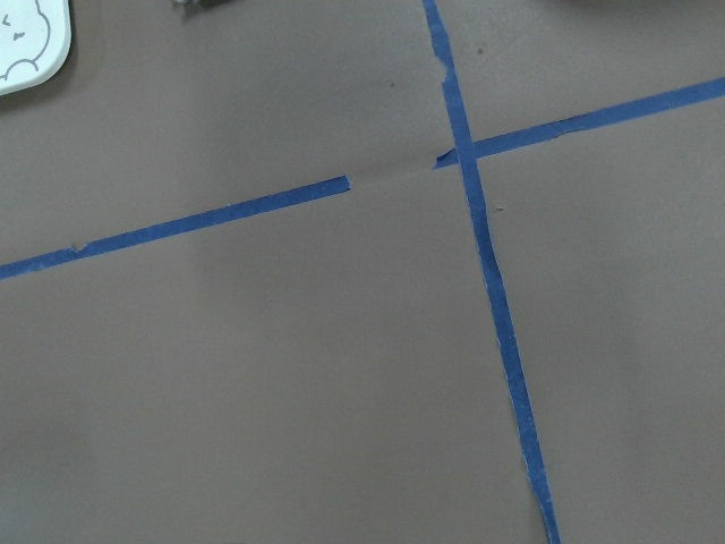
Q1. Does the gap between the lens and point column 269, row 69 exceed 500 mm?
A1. no

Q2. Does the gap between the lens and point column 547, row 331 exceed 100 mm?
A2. yes

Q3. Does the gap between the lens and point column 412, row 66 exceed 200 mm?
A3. yes

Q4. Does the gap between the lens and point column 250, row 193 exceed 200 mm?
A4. yes

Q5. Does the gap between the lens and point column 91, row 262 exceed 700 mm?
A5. no

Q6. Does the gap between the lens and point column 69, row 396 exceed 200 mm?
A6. yes

